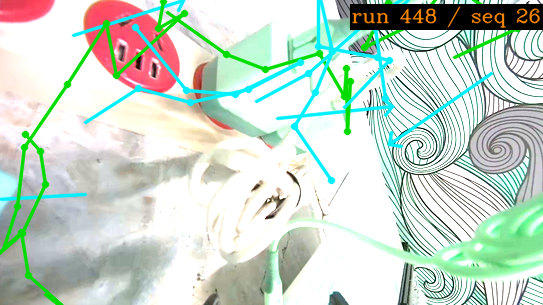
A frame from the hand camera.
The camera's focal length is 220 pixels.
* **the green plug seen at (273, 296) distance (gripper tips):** 1.8 cm
